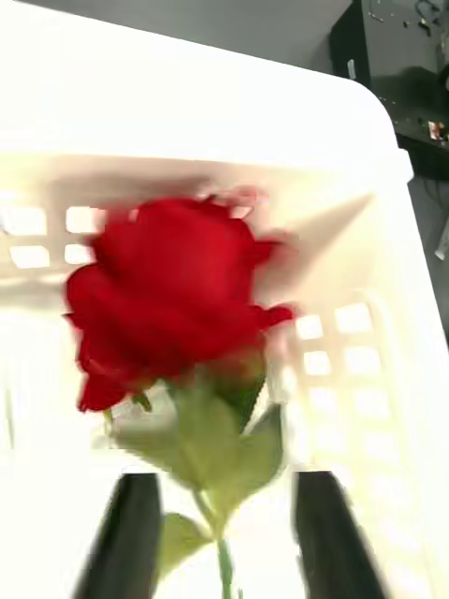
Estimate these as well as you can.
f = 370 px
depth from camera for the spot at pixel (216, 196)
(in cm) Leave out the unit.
16.5

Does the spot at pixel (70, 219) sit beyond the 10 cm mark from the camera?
Yes.

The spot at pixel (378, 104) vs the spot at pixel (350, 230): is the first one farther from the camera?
Yes.

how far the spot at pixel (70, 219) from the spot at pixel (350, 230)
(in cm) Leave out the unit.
15.1

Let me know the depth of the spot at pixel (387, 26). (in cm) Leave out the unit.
142.9

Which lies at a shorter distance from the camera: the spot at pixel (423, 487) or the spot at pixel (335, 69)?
spot at pixel (423, 487)

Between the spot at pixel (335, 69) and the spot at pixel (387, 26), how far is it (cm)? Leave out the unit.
22.8

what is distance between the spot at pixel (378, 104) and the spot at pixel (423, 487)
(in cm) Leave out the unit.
36.9

